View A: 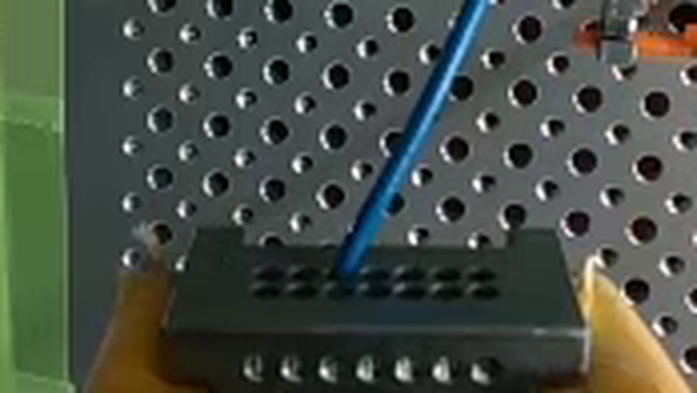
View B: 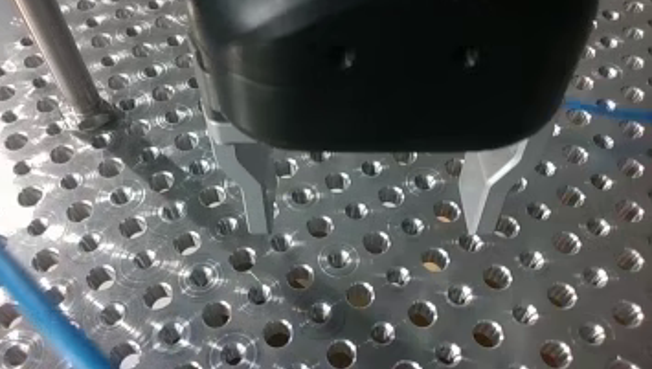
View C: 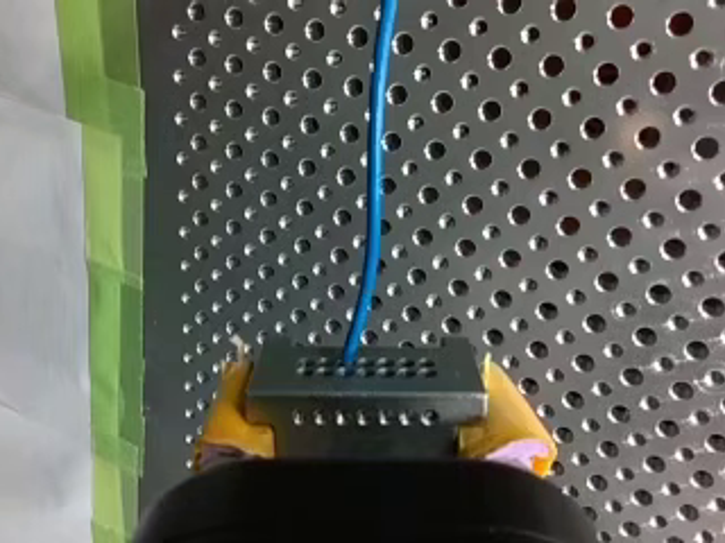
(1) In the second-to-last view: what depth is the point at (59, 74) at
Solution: 19.4 cm
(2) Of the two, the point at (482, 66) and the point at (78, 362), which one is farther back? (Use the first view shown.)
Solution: the point at (78, 362)
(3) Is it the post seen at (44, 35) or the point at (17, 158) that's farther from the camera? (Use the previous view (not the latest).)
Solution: the point at (17, 158)
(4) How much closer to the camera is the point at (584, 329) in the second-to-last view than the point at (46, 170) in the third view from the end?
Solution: 24.7 cm
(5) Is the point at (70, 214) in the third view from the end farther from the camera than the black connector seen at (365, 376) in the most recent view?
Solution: yes
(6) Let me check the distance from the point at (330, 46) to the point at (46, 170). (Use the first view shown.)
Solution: 11.1 cm
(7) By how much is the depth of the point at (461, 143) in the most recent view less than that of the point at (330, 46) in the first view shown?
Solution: 9.7 cm
